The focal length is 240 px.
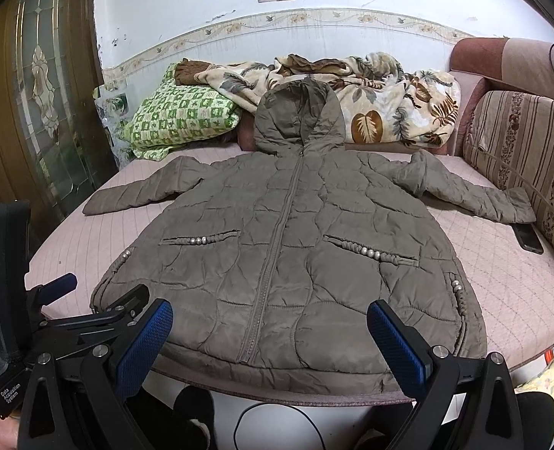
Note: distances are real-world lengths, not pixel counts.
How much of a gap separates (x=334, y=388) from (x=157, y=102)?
103.8cm

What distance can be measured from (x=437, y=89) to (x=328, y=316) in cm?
91.3

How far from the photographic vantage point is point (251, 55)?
874 mm

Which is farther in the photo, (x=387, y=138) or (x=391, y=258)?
(x=387, y=138)

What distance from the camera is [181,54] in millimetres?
886

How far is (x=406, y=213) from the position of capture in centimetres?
35.5

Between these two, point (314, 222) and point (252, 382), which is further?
point (314, 222)

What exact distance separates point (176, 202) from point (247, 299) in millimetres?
309

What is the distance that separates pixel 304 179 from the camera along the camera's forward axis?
508 millimetres

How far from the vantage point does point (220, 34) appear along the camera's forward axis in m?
0.819

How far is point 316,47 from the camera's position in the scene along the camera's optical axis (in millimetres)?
813

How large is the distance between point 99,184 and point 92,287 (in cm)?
104.8

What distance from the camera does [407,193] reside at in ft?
1.418

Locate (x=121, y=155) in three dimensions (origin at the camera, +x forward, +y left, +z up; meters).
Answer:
(1.024, 0.830, 0.385)

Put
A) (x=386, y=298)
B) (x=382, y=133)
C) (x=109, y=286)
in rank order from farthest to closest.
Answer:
(x=382, y=133)
(x=109, y=286)
(x=386, y=298)

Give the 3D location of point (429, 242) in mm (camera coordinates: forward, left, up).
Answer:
(290, -224, -24)

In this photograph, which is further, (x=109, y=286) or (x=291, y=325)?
(x=109, y=286)

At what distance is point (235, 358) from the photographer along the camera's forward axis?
0.664 feet

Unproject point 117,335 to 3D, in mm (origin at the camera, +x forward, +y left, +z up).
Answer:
(102, 93, -64)

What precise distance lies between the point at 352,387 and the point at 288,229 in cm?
23.6

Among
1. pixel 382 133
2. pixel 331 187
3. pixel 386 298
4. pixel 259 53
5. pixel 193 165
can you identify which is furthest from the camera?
pixel 259 53

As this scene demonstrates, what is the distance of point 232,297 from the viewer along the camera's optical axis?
0.843ft

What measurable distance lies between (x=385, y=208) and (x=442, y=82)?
2.411ft
